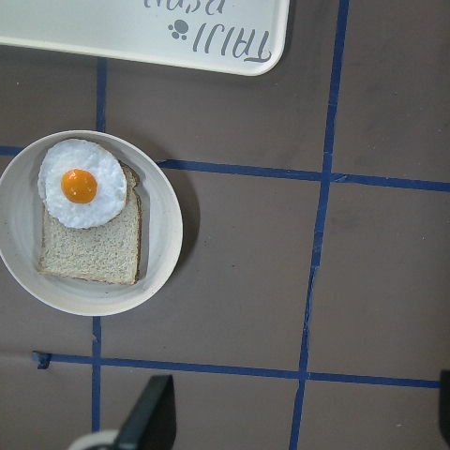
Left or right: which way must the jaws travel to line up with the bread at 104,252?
left
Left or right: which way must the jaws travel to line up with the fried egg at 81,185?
left
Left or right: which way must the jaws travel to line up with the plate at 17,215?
left
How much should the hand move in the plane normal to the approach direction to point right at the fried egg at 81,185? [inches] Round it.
left: 8 in, up: 3 in
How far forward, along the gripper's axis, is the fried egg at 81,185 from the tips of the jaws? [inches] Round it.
11 in
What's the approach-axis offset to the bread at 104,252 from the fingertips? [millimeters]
310 mm
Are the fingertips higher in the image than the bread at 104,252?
no
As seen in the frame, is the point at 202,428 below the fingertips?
yes
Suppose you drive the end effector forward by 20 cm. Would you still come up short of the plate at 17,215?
yes
